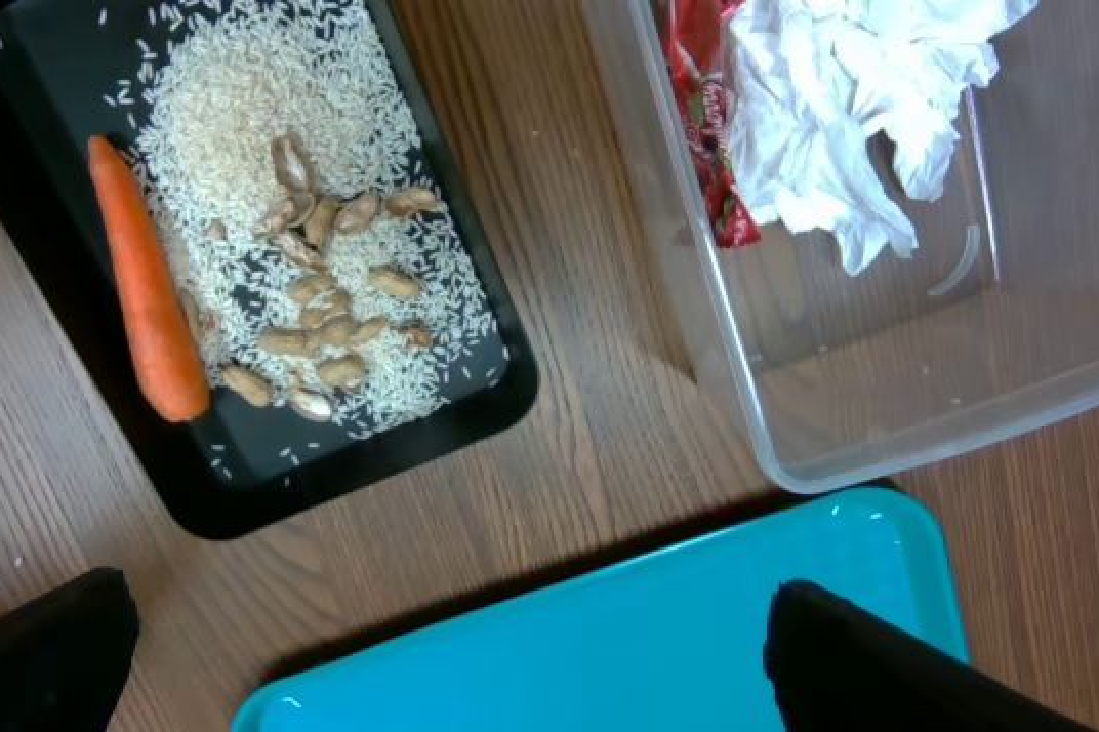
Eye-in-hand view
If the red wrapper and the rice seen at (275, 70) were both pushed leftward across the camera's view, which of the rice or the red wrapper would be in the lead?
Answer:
the rice
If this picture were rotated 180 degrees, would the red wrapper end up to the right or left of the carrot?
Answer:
left
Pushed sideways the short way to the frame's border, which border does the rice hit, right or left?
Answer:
left
